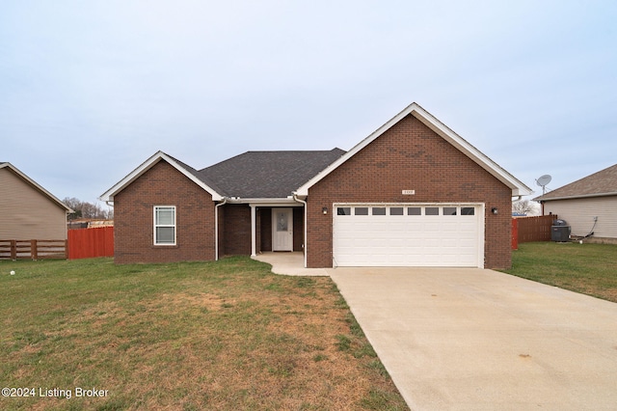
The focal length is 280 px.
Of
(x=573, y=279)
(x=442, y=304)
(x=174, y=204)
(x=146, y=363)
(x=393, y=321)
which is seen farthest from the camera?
(x=174, y=204)

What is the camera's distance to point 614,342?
14.3 feet

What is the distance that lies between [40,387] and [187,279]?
18.1 ft

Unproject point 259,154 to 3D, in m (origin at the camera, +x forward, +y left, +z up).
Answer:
(18.28, 3.17, 3.29)

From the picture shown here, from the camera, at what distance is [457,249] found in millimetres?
10312

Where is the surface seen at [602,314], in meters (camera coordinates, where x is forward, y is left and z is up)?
(5.58, -5.83, -2.16)

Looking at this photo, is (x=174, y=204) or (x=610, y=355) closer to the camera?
(x=610, y=355)

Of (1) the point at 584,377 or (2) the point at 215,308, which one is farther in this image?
(2) the point at 215,308

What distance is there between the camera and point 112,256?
15344 mm

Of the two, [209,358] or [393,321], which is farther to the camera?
[393,321]

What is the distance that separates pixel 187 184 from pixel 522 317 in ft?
38.6

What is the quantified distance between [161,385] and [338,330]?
2670mm

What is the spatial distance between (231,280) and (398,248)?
5.97 m

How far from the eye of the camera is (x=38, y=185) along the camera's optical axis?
1809cm

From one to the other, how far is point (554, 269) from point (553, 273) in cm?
89

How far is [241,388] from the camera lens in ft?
10.3

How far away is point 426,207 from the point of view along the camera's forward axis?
34.0 feet

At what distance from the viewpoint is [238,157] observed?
58.9 feet

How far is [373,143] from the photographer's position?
1016 centimetres

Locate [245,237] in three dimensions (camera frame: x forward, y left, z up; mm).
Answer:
(13633, 3064, -1567)

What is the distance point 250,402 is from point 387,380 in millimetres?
1565

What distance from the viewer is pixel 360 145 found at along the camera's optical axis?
9984 millimetres

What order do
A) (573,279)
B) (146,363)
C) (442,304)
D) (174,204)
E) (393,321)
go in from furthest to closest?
(174,204)
(573,279)
(442,304)
(393,321)
(146,363)
